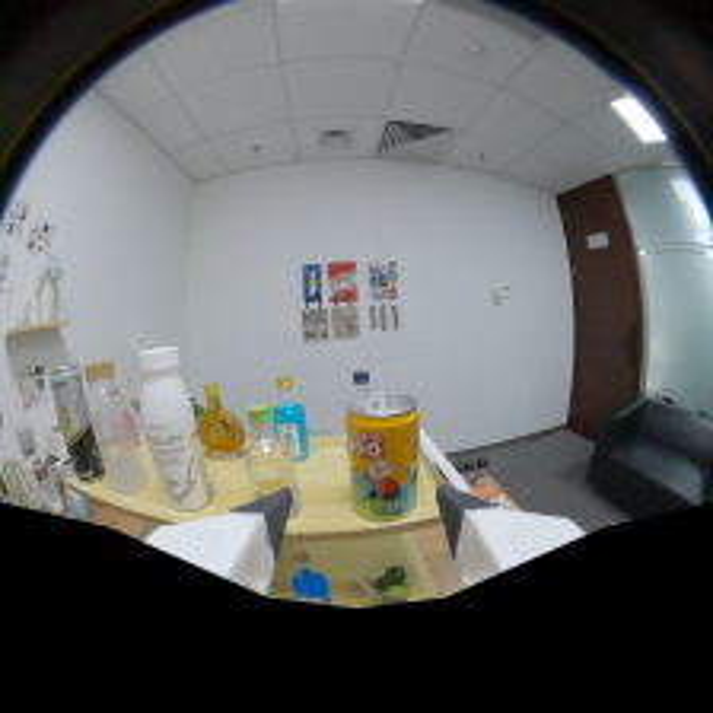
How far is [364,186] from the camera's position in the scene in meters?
1.876

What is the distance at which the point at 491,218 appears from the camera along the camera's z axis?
1.991 metres

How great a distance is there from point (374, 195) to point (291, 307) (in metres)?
1.081

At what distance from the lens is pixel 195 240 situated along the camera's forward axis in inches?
70.79

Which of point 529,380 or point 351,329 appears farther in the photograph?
point 529,380

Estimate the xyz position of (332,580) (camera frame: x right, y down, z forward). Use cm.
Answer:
(-3.1, 29.2, 27.5)

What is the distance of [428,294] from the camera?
6.645ft

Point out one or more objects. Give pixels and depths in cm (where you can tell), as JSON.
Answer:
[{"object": "amber bottle", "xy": [221, 424], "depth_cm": 29.9}, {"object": "blue-capped bottle", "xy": [288, 428], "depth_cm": 29.2}, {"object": "tall white bottle", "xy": [167, 428], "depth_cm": 18.1}, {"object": "dark door", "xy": [609, 303]}, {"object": "yellow can", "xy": [383, 456], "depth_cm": 18.2}, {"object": "top wooden shelf", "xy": [326, 507], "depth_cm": 21.6}]

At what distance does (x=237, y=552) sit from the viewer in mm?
63

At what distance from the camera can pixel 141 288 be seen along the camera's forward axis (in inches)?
49.12

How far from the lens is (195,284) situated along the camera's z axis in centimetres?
184.5

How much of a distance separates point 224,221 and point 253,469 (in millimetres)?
2208

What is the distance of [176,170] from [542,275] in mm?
3266

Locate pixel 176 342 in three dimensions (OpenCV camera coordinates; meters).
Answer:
(-1.290, -0.117, 1.693)

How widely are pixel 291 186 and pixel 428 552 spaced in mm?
2315

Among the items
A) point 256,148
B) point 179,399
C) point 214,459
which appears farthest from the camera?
point 256,148

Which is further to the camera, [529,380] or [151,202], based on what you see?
[529,380]

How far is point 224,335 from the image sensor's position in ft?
6.291
